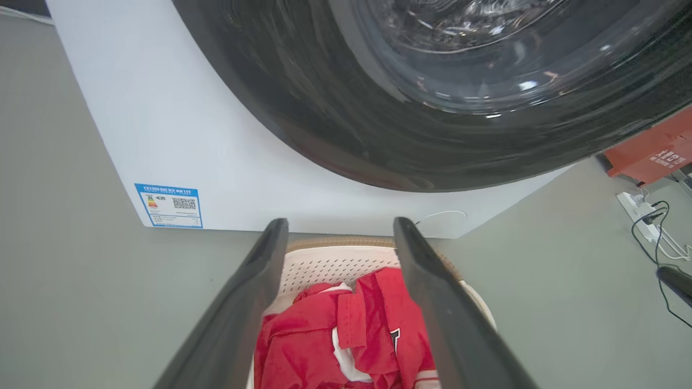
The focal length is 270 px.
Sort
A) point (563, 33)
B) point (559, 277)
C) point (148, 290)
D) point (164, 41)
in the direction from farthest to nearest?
point (559, 277)
point (148, 290)
point (563, 33)
point (164, 41)

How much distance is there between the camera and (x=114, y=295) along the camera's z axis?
1.129 ft

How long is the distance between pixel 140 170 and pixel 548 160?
0.47 m

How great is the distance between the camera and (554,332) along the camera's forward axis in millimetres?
545

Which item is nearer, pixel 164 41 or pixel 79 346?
pixel 164 41

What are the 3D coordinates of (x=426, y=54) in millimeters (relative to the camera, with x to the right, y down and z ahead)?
(78, -125, 241)

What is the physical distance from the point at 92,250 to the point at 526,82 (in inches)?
23.46

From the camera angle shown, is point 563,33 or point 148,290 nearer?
point 563,33

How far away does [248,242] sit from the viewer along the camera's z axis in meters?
0.44

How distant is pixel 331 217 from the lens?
1.399ft

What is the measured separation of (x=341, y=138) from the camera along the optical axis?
24.8cm

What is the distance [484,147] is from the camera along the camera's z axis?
0.29 metres

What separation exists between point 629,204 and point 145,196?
145.6 centimetres

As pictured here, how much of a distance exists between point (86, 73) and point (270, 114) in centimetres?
13.6

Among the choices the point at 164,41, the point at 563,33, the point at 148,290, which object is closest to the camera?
the point at 164,41

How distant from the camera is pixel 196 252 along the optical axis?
40.5cm

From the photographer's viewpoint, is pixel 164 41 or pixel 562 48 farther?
pixel 562 48

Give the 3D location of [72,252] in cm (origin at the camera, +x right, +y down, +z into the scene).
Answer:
(-38.4, 9.0, 35.5)

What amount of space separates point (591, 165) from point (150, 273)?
1474 millimetres

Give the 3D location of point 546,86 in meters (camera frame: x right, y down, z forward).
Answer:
(0.210, -0.105, 0.262)

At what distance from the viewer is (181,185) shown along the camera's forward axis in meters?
0.30

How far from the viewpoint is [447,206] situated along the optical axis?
1.500ft

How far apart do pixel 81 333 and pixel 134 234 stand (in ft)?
0.46
